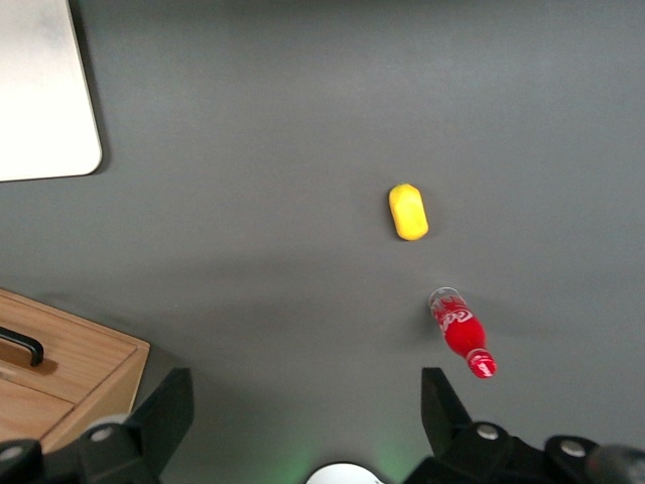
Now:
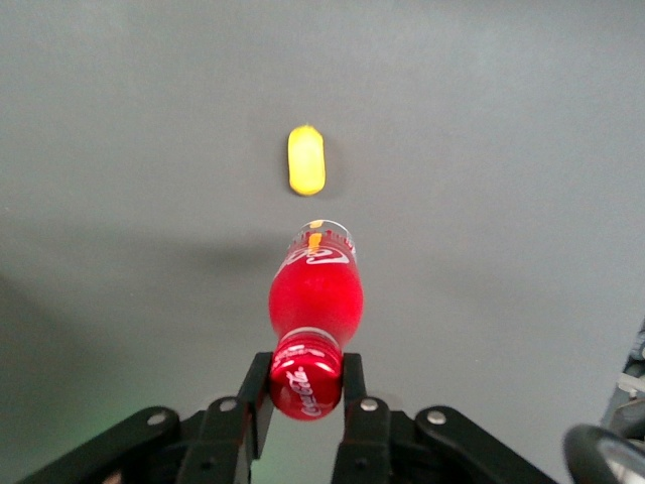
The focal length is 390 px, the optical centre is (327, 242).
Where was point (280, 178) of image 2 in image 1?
[387, 230]
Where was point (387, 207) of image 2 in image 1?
[484, 231]
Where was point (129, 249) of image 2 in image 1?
[273, 316]
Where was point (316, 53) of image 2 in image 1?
[396, 120]
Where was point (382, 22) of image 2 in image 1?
[446, 79]
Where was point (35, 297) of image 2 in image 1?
[207, 371]
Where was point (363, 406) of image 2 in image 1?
on the gripper
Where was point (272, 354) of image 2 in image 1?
on the gripper
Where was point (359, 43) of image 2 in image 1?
[430, 102]
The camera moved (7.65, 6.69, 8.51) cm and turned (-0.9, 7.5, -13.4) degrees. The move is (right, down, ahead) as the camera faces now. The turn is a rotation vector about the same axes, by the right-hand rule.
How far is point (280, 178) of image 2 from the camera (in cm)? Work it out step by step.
Match in image 1: (387, 230)
Lens distortion: small
Corrected for the turn = (387, 230) rotated by (0.9, -7.5, 13.4) degrees = (338, 232)
Shift in x = 338 - 280 = 58 px
Pixels from centre = 338 - 327 = 11 px
Depth = (focal length * move right - pixels from centre * move ahead) / shift = (390 * 7.65 - 11 * 8.51) / 58 = (2983.5 - 93.61) / 58 = 2889.89 / 58 = 49.8 cm
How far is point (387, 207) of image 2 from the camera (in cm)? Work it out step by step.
Match in image 1: (484, 231)
Lens distortion: small
Corrected for the turn = (484, 231) rotated by (0.9, -7.5, 13.4) degrees = (427, 255)
Shift in y = 255 - 207 = 48 px
Pixels from centre = 255 - 242 = 13 px
Depth = (focal length * move down - pixels from centre * move ahead) / shift = (390 * 6.69 - 13 * 8.51) / 48 = (2609.1 - 110.63) / 48 = 2498.47 / 48 = 52.1 cm
